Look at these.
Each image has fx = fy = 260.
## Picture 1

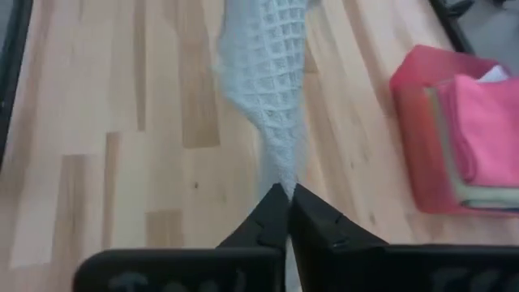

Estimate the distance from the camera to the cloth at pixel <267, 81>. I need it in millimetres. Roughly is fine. approximately 111 millimeters
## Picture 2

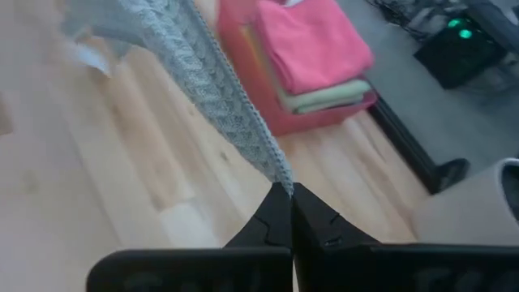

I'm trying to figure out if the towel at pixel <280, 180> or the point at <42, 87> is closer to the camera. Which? the towel at pixel <280, 180>
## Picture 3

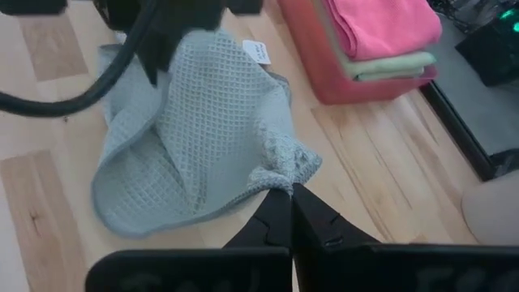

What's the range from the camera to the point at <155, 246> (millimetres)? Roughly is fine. approximately 243 millimeters
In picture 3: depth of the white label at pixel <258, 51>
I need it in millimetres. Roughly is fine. approximately 380 millimeters
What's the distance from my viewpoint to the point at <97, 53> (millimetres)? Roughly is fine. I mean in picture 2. approximately 344 millimeters
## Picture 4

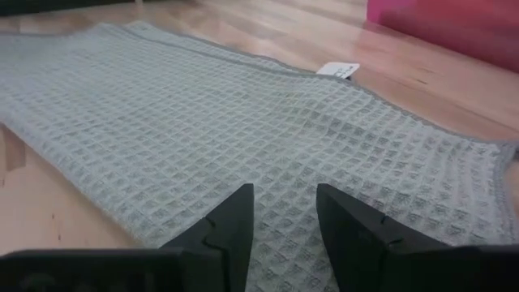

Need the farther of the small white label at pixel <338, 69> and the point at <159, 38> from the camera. the point at <159, 38>
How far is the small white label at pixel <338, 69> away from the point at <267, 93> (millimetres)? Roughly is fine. approximately 74 millimeters
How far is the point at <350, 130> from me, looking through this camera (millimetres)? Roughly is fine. approximately 164 millimeters
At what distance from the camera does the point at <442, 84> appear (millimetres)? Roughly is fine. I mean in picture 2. approximately 2465 millimeters
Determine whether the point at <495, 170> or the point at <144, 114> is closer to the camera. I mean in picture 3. the point at <144, 114>
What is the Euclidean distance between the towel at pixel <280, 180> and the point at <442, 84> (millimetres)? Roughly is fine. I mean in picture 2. approximately 2983 millimeters
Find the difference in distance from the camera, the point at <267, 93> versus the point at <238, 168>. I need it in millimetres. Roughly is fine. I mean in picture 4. approximately 65 millimeters
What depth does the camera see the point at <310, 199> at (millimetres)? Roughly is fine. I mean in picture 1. approximately 88 millimeters
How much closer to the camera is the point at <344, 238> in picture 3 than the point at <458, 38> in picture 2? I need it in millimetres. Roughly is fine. 2219 millimeters
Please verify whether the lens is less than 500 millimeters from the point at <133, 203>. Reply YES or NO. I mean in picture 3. YES
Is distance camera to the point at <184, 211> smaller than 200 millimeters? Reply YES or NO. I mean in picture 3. NO
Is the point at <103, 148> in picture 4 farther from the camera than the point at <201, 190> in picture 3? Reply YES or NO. NO
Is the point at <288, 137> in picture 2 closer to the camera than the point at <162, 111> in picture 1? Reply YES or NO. NO
